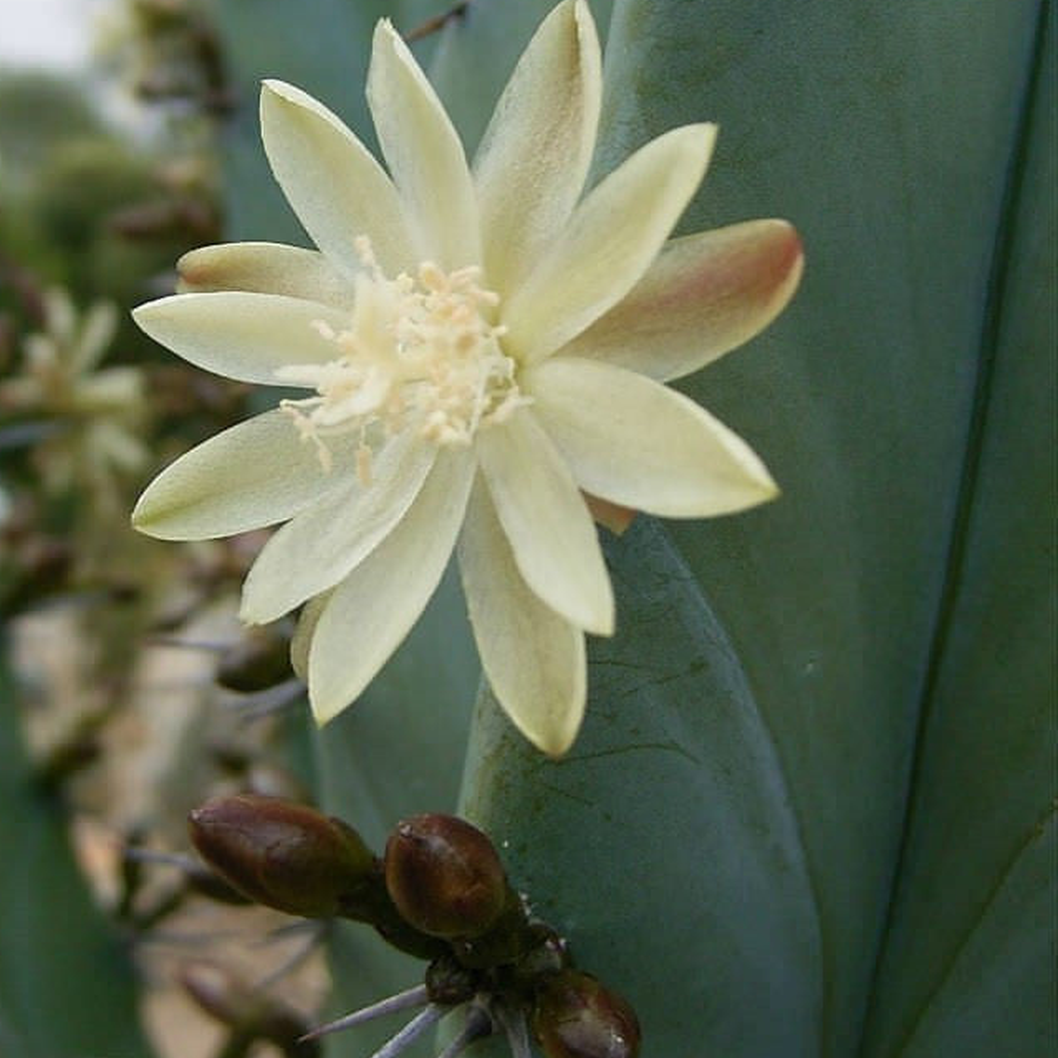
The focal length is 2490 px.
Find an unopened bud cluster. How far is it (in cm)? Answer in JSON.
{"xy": [426, 918], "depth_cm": 10.1}
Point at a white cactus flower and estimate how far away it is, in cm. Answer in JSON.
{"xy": [466, 370], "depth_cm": 10.6}
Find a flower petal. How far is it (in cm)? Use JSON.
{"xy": [537, 143], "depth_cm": 10.5}
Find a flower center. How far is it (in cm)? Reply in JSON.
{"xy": [409, 363], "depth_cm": 10.6}
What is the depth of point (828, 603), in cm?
11.1
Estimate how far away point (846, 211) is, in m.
0.11
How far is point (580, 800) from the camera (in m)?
0.11
